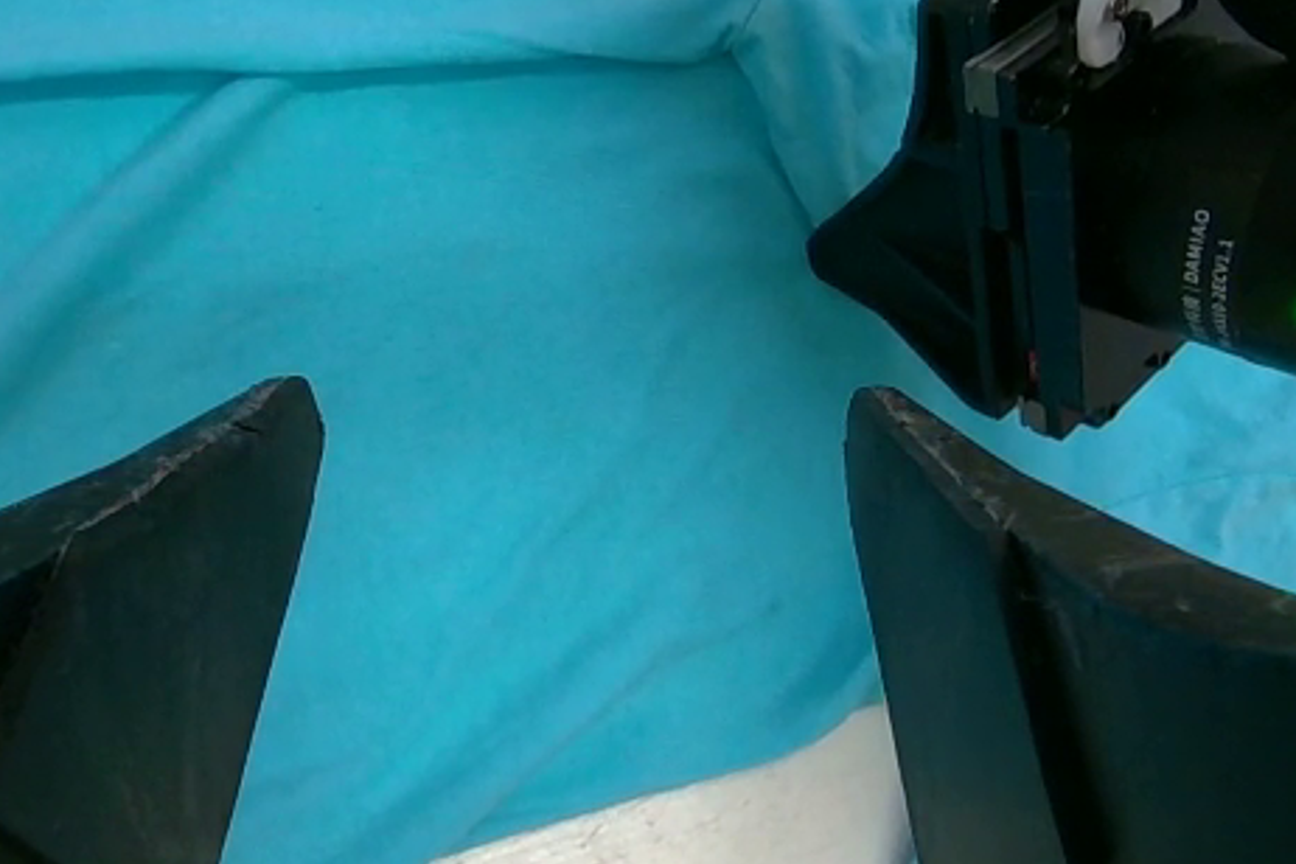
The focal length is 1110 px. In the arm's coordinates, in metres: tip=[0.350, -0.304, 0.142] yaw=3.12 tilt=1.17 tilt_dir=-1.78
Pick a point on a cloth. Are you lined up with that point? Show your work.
Cloth: pixel (416, 37)
Going straight down, the gripper lands at: (386, 470)
Gap right in the image ~ -0.001 m
Gap up in the image ~ 0.105 m
Image right, in the arm's axes = (cos(yaw), sin(yaw)) = (cos(3.12), sin(3.12)) = (-1.000, 0.022)
Image up, in the arm's axes = (-sin(yaw), cos(yaw)) = (-0.022, -1.000)
Move = gap right * image right + gap up * image up = -0.001 * (-1.000, 0.022) + 0.105 * (-0.022, -1.000) = (-0.001, -0.105) m
Goal = tip + move = (0.350, -0.304) + (-0.001, -0.105) = (0.349, -0.409) m
Distance to move = sqrt((-0.001)**2 + (-0.105)**2) = 0.105 m
Lined up (within 0.02 m)? 0.105 >= 0.02, so no
